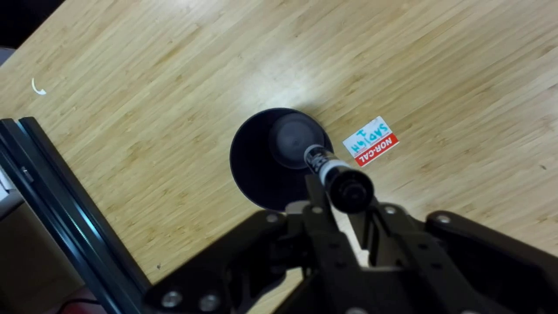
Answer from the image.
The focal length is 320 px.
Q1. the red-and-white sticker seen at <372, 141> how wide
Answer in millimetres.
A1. 51 mm

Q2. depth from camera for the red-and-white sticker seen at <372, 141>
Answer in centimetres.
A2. 36.5 cm

